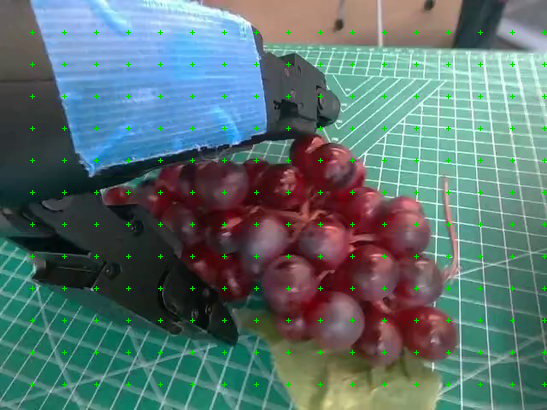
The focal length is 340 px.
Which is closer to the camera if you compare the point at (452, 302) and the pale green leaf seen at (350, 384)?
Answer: The pale green leaf seen at (350, 384)
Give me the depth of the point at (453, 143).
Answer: 20.3 centimetres
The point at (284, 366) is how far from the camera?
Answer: 13.3 centimetres
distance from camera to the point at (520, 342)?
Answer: 13.4 centimetres
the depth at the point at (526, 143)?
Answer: 19.4 centimetres
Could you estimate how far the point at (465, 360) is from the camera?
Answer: 13.2 centimetres
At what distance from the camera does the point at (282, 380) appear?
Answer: 13.2 centimetres
